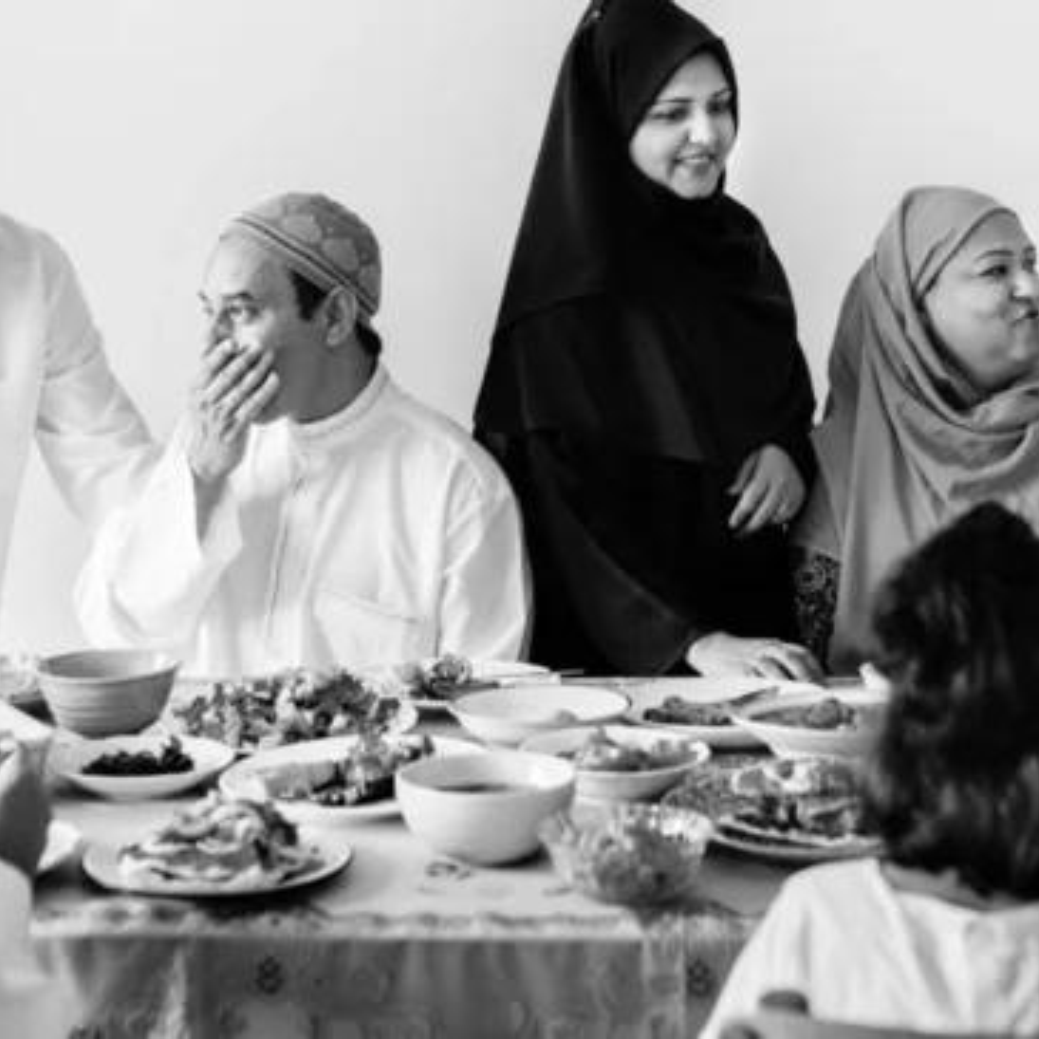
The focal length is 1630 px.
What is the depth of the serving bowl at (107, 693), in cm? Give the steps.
Edges: (36, 679), (176, 679)
True size: about 15.6 cm
Size in pixels = 176 - 36 = 140 px
Depth = focal length * true size / size in pixels = 1630 * 15.6 / 140 = 181.6 cm
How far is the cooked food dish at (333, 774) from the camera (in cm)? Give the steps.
Edges: (224, 782), (436, 751)
True size: about 20.9 cm
Size in pixels = sqrt((436 - 224)^2 + (782 - 751)^2) = 214 px
Depth = focal length * true size / size in pixels = 1630 * 20.9 / 214 = 159.2 cm
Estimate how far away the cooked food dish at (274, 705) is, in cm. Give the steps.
Edges: (180, 729), (402, 699)
True size: about 25.6 cm
Size in pixels = sqrt((402 - 180)^2 + (729 - 699)^2) = 224 px
Depth = focal length * true size / size in pixels = 1630 * 25.6 / 224 = 186.3 cm
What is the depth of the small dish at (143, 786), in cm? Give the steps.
Edges: (52, 765), (231, 765)
True size: about 18.1 cm
Size in pixels = 231 - 52 = 179 px
Depth = focal length * true size / size in pixels = 1630 * 18.1 / 179 = 164.8 cm
